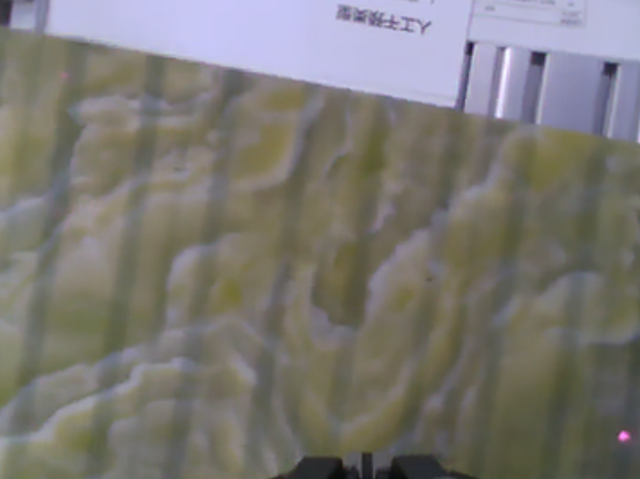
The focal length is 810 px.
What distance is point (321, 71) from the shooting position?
41.8 centimetres

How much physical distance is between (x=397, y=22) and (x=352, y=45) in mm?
26

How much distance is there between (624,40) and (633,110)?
36 millimetres

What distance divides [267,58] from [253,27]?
17 millimetres

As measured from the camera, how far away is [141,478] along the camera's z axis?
1.151 feet

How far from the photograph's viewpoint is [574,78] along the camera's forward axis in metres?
0.406

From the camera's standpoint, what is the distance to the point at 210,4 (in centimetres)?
42.3

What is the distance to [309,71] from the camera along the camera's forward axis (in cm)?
41.9

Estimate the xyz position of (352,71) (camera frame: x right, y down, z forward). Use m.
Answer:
(0.017, -0.086, 0.417)

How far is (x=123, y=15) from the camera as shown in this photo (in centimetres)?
42.8

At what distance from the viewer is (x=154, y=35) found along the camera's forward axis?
0.426 metres

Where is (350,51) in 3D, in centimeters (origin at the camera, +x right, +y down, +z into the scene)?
(1.6, -9.6, 41.7)

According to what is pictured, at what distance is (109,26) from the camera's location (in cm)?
42.8

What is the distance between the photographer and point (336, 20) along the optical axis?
41.7 cm

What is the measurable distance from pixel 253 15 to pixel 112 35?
73mm

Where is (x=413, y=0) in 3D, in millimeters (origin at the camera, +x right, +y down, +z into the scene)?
(48, -121, 413)
